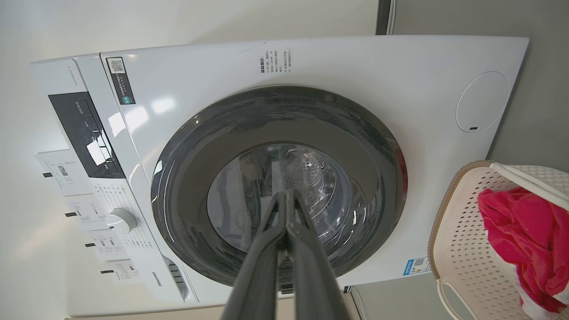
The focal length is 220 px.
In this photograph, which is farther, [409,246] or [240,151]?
[409,246]

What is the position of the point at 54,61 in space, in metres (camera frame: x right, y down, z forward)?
(-0.352, -0.176, 0.313)

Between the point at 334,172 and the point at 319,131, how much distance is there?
96 mm

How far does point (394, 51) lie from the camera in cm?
34.1

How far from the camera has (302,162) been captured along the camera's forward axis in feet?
1.35

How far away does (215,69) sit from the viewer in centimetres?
33.2

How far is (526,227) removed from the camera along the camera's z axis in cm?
30.2

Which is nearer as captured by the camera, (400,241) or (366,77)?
(366,77)

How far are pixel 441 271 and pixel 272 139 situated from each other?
47.3 cm

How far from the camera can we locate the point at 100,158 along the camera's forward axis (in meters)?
0.40

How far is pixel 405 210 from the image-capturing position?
1.589ft

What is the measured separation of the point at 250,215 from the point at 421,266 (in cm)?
46.3

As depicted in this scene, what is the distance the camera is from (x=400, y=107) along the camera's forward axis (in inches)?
15.20

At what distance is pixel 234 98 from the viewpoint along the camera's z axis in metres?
0.31

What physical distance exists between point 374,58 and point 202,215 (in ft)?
1.34

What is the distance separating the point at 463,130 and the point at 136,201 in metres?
0.68

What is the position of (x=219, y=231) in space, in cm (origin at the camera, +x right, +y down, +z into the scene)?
(-13.9, 11.9, 46.7)

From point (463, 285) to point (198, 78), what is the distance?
65.0 centimetres

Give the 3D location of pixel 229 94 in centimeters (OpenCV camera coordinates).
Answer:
(-8.7, -13.2, 34.9)

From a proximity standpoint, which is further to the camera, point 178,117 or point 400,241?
point 400,241

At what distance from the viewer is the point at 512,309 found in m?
0.39
